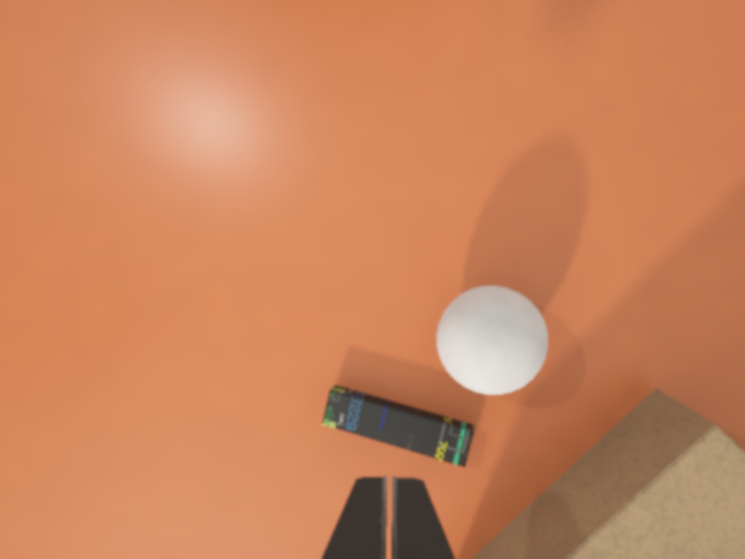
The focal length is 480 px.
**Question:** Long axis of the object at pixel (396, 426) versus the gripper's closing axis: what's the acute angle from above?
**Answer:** 13 deg.

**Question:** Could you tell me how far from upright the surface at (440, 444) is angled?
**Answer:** 90 deg.

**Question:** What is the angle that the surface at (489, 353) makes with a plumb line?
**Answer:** 83 deg.

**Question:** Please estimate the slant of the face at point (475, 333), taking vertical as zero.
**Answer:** 67 deg.

